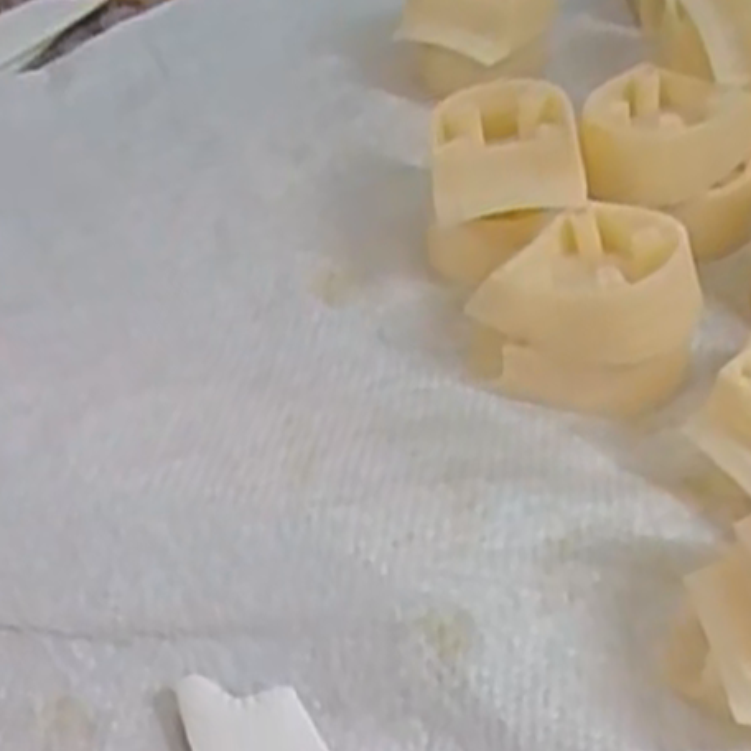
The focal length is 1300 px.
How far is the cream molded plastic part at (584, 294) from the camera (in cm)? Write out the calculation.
Edges: (467, 303), (702, 303)
Actual span ≈ 6.9 cm
Span in pixels = 702 - 467 = 235 px
Depth = focal length × actual span / span in pixels = 1300 × 6.9 / 235 = 38.2 cm
